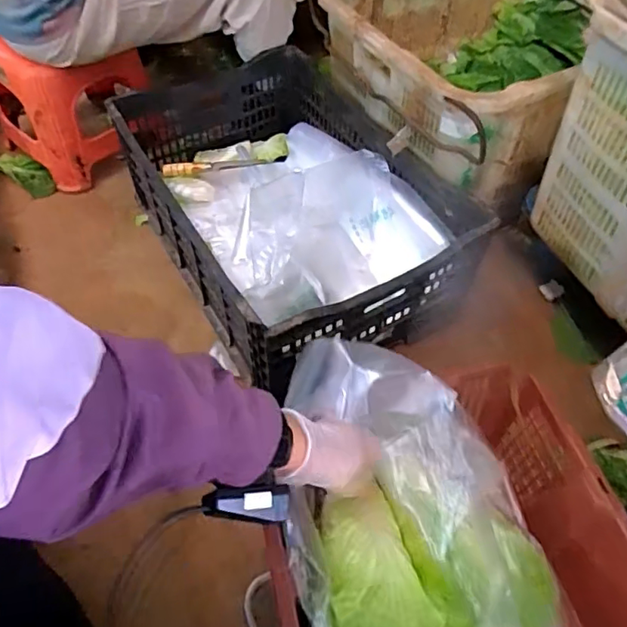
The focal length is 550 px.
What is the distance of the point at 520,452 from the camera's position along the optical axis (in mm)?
674

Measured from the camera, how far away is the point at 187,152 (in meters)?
1.13

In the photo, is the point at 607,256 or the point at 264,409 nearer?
the point at 264,409

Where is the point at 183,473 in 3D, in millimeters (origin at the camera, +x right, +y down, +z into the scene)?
(-97, 117, 415)

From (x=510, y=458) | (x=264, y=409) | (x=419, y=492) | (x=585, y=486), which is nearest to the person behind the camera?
(x=264, y=409)

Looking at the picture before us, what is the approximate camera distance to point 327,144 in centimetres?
105.0

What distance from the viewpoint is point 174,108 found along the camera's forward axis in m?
1.03

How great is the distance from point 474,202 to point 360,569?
0.53m

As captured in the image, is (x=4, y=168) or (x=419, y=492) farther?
(x=4, y=168)

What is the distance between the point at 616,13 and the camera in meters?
0.58

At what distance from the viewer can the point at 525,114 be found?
80.8 centimetres

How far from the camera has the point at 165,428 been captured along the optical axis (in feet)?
1.27

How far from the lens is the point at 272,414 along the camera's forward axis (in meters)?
0.46

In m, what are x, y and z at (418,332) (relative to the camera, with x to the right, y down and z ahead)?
(0.173, 0.028, 0.926)

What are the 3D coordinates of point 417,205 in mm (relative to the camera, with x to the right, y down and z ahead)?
(172, -182, 911)

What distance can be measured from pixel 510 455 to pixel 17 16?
3.236 feet

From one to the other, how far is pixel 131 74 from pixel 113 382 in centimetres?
83.6

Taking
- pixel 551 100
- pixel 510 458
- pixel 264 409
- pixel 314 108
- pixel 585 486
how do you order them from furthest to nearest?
pixel 314 108
pixel 551 100
pixel 510 458
pixel 585 486
pixel 264 409

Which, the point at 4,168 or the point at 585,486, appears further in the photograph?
the point at 4,168

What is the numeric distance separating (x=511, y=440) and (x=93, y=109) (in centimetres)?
120.3

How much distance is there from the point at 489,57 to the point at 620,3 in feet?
2.10

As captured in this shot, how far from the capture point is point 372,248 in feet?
3.14

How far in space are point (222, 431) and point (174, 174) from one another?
722 millimetres
